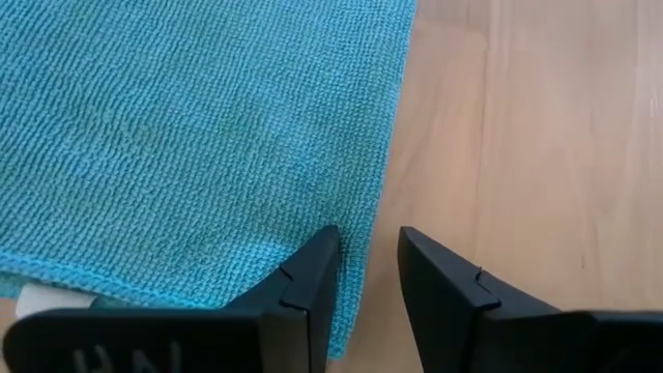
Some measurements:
To line the gripper up with the small white label at (39, 298), it needs to move 102 mm left.
Along its own axes, the gripper should go toward the teal towel at (197, 112) by 60 mm left and 41 mm up.
In the gripper frame, the vertical correction needed to align with the small white label at (39, 298) is 12 mm down.
